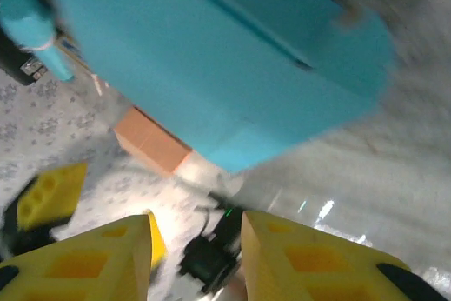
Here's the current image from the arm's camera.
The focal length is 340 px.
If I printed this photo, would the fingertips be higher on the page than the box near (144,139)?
no

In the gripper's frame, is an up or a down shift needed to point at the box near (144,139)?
down

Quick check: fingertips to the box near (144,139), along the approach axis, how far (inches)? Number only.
13

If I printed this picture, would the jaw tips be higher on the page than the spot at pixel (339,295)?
yes

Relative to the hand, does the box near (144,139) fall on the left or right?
left

